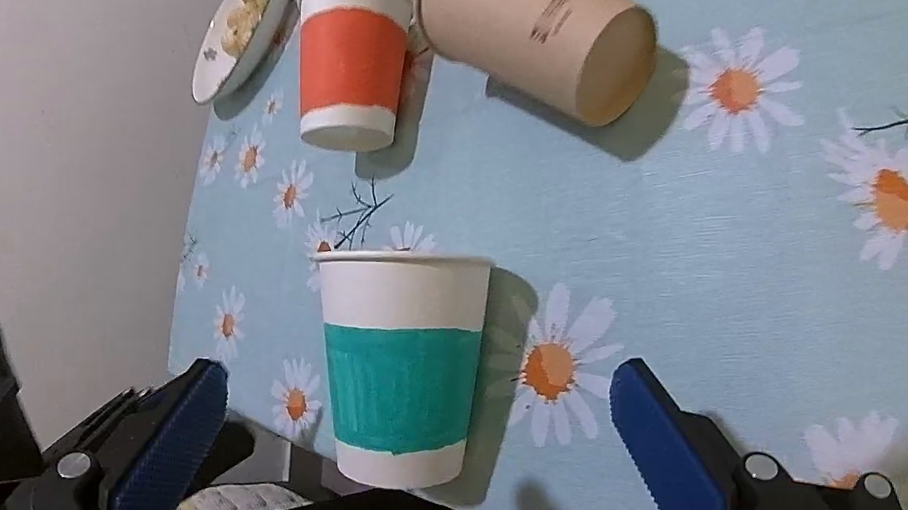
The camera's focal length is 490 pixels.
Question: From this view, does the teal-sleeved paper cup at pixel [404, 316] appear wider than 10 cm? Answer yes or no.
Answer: no

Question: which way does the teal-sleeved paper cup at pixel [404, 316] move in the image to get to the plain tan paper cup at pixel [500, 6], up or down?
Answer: up

